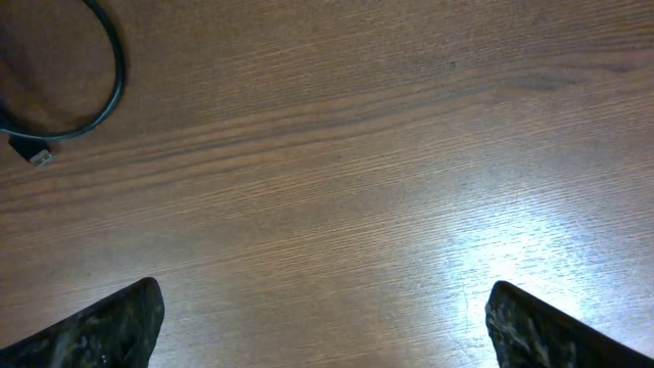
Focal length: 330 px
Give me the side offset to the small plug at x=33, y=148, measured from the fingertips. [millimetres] 218 mm to the left.
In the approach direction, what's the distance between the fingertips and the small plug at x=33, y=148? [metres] 0.160 m.
